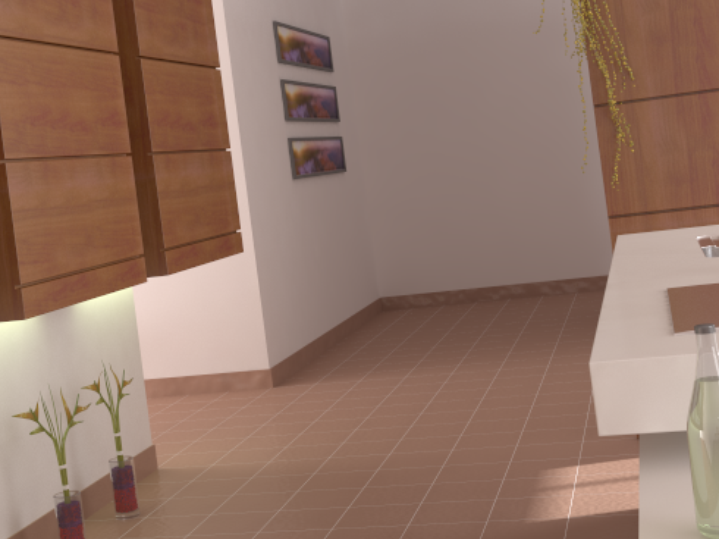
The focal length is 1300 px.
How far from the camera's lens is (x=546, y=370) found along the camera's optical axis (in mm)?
6412

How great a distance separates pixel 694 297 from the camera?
227 cm

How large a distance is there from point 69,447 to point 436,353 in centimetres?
323

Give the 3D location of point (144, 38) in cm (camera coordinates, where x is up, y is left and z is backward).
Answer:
(81, 76, -452)

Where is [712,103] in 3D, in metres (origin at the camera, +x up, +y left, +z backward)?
(0.58, -1.23, -4.61)

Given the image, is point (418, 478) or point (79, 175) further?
point (418, 478)

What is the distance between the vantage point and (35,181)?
11.8 ft

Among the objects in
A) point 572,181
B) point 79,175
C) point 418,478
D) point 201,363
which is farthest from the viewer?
point 572,181

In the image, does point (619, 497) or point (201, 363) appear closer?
point (619, 497)

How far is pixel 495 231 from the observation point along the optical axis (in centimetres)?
955

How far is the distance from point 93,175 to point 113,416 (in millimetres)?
936

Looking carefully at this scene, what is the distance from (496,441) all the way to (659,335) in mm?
3138

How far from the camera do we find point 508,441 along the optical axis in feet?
16.4

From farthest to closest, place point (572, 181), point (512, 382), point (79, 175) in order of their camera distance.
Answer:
point (572, 181) > point (512, 382) > point (79, 175)

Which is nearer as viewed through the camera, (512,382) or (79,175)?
(79,175)

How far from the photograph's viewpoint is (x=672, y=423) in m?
1.77

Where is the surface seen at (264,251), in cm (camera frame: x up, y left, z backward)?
(10, 51, -699)

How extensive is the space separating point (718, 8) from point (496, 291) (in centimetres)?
513

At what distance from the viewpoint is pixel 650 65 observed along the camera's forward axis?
4.64m

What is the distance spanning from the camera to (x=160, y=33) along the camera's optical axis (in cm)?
469

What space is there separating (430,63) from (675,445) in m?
7.80

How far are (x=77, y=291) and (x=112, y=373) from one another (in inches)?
45.1

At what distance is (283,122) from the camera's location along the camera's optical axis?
7.64 meters
